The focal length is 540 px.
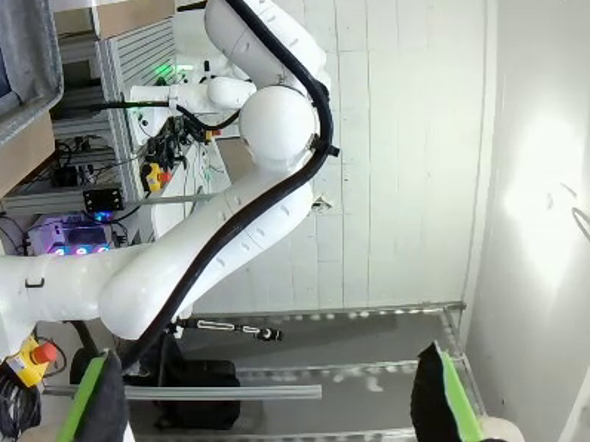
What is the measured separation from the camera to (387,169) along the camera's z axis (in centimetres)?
366.3

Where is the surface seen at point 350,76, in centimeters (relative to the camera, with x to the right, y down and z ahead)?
(36.6, -92.3, 336.2)

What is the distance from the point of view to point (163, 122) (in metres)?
1.895

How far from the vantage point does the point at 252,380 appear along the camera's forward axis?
12.332 feet

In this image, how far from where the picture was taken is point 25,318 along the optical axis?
2.638 feet

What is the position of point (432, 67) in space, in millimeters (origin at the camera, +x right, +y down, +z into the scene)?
(900, -986, 3323)

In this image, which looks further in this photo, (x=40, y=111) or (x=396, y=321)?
(x=396, y=321)

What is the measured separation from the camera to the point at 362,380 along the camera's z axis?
3.694 metres

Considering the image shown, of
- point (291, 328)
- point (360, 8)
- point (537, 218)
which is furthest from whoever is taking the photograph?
point (291, 328)

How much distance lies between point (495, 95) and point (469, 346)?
1901mm

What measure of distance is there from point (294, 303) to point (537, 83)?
2.418m

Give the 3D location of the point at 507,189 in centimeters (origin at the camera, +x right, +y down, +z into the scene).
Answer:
(135.5, -20.1, 324.3)

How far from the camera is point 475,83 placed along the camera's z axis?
3.344 meters

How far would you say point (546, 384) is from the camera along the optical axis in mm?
2608

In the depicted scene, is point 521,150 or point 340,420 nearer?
point 521,150

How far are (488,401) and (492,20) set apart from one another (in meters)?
2.550

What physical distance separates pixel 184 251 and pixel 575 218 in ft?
6.876

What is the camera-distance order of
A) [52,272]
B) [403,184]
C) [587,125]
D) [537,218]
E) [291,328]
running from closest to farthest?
1. [52,272]
2. [587,125]
3. [537,218]
4. [403,184]
5. [291,328]

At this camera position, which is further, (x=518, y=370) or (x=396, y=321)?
(x=396, y=321)

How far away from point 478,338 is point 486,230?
0.807 meters

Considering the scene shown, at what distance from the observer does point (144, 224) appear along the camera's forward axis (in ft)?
6.746

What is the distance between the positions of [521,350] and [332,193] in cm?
164.4

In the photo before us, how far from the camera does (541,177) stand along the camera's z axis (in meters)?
2.703
